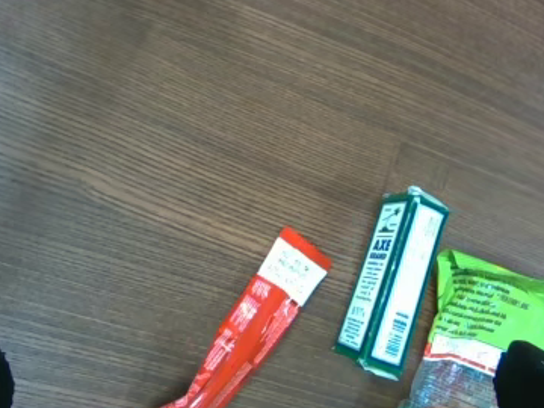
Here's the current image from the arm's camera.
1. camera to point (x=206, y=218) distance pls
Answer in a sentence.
The scene depth at point (x=206, y=218) is 26.5 cm.
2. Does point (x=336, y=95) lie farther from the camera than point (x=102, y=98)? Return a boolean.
True
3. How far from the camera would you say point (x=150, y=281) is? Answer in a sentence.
In this image, the depth of point (x=150, y=281) is roughly 25.3 cm.
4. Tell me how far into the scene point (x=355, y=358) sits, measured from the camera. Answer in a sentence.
In this image, the depth of point (x=355, y=358) is roughly 25.5 cm.
